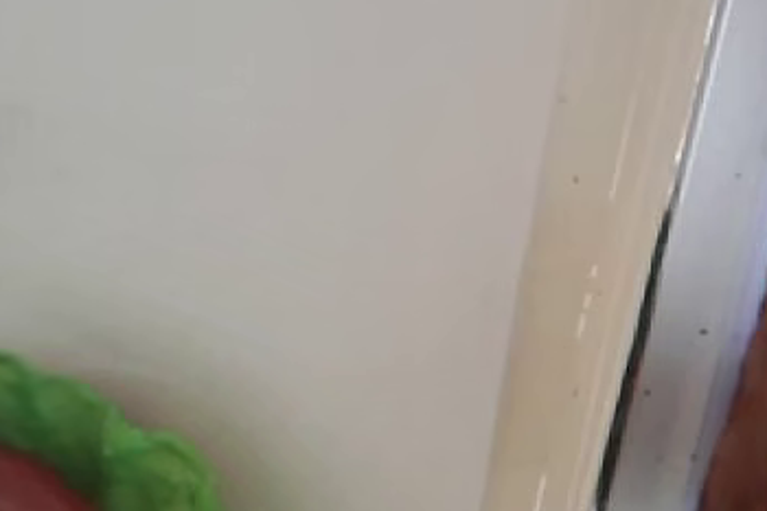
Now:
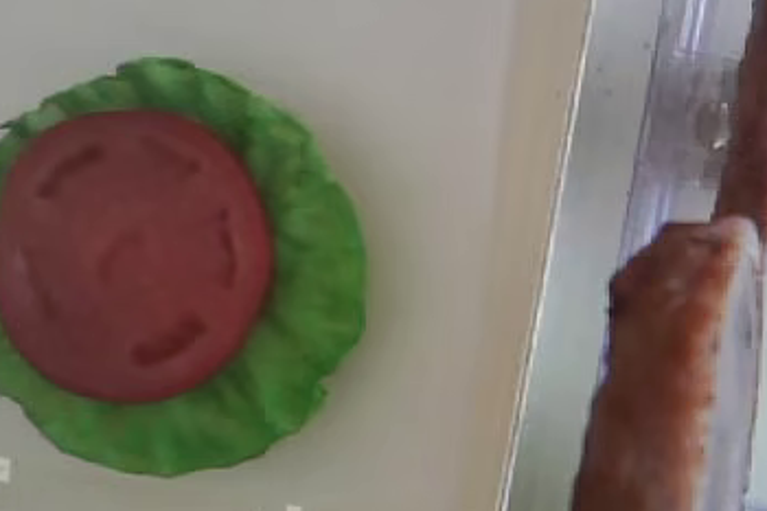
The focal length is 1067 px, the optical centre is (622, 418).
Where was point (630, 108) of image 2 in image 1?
[677, 419]
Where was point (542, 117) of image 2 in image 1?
[551, 429]
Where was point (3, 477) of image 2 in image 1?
out of view
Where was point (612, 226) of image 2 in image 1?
out of view
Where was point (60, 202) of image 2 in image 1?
out of view
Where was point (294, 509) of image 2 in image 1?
out of view
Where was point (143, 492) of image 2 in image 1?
out of view
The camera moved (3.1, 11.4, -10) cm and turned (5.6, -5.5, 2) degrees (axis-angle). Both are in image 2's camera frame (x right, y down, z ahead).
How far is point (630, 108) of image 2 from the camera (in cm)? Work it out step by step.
Match in image 1: (677, 419)
Lens distortion: small
Without the rotation = (677, 419) rotated by (-5.6, 5.5, -2) degrees = (783, 520)
Disparity in y = 520 - 108 = 412 px
Pixels from centre = 520 - 418 = 102 px
Depth = (focal length * move down - pixels from centre * move ahead) / disparity = (1067 * 11.4 - 102 * (-10)) / 412 = (12163.8 - (-1020)) / 412 = 13183.8 / 412 = 32.0 cm
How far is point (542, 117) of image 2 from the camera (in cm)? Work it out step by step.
Match in image 1: (551, 429)
Lens distortion: small
Without the rotation = (551, 429) rotated by (-5.6, 5.5, -2) degrees = (656, 534)
Disparity in y = 534 - 117 = 417 px
Pixels from centre = 534 - 418 = 116 px
Depth = (focal length * move down - pixels from centre * move ahead) / disparity = (1067 * 11.4 - 116 * (-10)) / 417 = (12163.8 - (-1160)) / 417 = 13323.8 / 417 = 32.0 cm
